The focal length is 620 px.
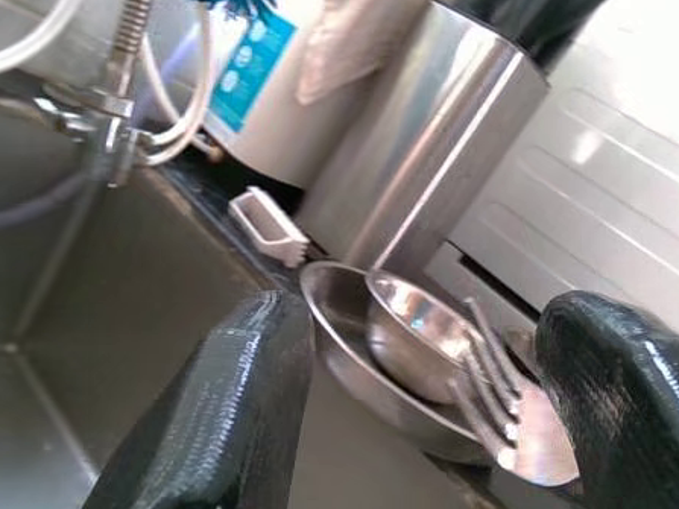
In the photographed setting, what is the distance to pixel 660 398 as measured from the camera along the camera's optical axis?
63mm

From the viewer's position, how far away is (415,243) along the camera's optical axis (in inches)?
21.26

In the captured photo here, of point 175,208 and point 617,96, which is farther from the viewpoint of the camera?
point 617,96

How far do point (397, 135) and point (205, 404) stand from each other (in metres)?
0.456

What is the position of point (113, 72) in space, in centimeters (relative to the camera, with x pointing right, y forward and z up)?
(-13.4, 37.0, 10.8)

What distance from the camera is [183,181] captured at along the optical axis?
499 millimetres

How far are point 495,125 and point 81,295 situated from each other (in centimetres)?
38.2

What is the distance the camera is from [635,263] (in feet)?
2.123

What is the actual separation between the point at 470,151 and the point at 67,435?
415mm

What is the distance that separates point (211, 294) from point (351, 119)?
0.212 meters

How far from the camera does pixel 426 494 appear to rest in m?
0.346

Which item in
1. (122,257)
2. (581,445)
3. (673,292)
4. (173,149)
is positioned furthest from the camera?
(673,292)

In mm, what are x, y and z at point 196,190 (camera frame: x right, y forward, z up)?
(-115, 500, 51)

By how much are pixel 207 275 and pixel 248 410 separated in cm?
39.8

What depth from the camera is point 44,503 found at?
46.1cm

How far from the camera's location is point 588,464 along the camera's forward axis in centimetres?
7.9

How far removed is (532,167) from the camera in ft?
2.387

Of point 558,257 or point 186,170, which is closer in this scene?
point 186,170

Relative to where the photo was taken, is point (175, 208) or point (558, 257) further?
point (558, 257)

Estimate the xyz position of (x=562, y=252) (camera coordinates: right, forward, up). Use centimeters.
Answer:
(26.2, 69.2, 0.2)

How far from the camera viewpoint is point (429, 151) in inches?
19.47

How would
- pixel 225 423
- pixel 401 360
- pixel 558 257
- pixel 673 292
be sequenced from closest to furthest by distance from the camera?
1. pixel 225 423
2. pixel 401 360
3. pixel 673 292
4. pixel 558 257

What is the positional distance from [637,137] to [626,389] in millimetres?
688
